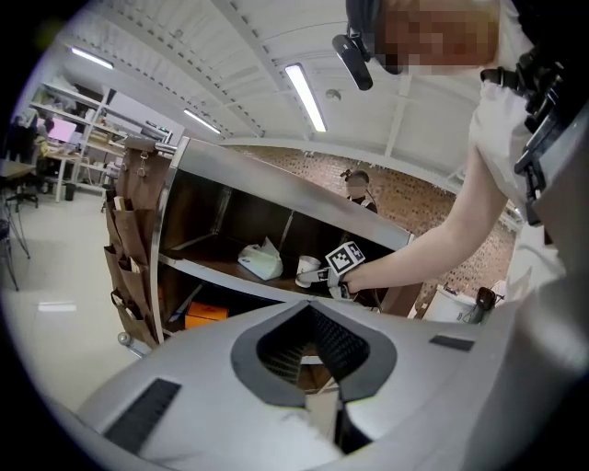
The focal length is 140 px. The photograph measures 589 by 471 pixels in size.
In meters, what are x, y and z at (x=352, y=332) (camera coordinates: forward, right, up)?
(0.062, 0.028, -0.052)

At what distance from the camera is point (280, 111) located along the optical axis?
2.019 meters

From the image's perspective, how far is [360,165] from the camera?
217.7cm

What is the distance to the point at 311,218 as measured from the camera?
749 mm

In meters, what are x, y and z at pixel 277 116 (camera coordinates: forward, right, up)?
(2.172, -0.444, 2.256)

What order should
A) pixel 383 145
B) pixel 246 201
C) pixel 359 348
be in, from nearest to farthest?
pixel 359 348 < pixel 246 201 < pixel 383 145

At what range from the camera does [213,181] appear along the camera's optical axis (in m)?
0.483

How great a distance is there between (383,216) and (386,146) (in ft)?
4.083

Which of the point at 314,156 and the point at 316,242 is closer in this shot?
the point at 316,242

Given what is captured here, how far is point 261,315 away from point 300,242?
666mm

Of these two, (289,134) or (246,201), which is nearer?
(246,201)

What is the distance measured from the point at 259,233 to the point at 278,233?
96 millimetres

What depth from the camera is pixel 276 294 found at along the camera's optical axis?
1.225 ft

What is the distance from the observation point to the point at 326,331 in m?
0.082

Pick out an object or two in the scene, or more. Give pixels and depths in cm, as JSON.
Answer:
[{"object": "crumpled white bag", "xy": [260, 262], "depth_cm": 43.3}]

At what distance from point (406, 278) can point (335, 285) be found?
0.175 meters

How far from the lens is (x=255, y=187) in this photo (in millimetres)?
288

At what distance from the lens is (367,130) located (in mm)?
1779
